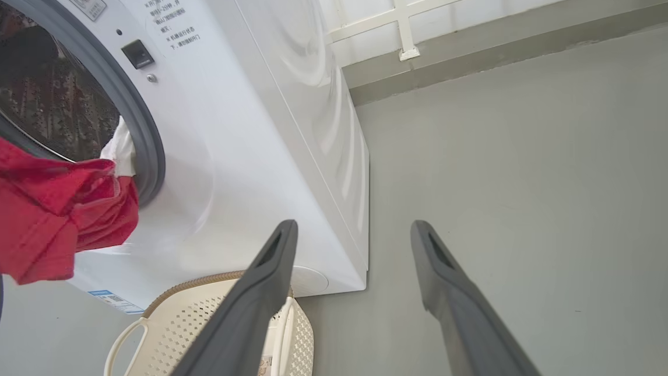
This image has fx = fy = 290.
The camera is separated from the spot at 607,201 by 44.7 cm.
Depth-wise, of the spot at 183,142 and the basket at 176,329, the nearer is the spot at 183,142.
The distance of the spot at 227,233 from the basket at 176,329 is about 24.3 cm.
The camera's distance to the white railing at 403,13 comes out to 89.9 cm.
